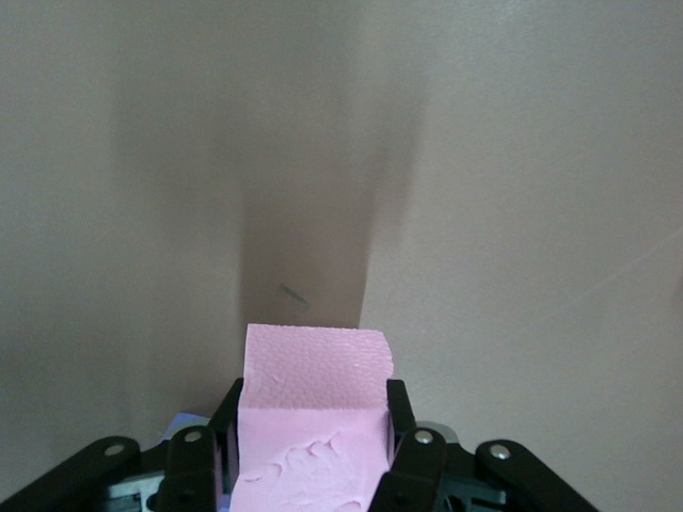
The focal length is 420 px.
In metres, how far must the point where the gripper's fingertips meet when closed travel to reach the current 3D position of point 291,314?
0.072

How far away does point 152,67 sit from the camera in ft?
0.639

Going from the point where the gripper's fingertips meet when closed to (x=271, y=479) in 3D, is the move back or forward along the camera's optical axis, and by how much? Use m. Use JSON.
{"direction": "back", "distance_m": 0.026}

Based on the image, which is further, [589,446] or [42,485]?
[589,446]

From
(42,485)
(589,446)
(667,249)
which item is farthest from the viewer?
(589,446)

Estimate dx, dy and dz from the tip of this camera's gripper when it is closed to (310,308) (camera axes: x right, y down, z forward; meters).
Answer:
(-0.009, -0.036, 0.060)

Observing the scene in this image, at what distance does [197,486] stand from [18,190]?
0.202 m

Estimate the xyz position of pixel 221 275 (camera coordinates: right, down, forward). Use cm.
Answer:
(-6.6, 0.8, 22.0)

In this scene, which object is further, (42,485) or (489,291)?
(489,291)

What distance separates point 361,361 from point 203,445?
0.221 feet

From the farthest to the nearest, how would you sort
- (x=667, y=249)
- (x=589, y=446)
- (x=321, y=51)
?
1. (x=589, y=446)
2. (x=667, y=249)
3. (x=321, y=51)

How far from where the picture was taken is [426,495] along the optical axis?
0.085m

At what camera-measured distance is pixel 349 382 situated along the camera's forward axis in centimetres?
14.8

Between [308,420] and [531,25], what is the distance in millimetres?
195

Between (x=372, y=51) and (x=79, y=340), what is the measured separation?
0.720 feet

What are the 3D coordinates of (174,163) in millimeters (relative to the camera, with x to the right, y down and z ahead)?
(-85, -48, 206)

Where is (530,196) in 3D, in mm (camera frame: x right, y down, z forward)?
(94, -32, 207)

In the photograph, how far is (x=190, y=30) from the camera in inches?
7.50

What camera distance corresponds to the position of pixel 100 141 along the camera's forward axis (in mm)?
204

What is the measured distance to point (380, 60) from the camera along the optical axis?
192 mm

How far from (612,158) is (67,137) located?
0.883 ft

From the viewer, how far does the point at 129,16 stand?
18.9 centimetres

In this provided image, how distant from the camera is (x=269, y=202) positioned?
21.0 centimetres

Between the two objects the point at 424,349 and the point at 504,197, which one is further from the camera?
the point at 424,349

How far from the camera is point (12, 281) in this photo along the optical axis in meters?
0.223

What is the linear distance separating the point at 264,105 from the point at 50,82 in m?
0.103

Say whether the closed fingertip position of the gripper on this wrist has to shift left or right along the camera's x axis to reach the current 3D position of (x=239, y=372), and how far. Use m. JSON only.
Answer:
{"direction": "left", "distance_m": 0.049}
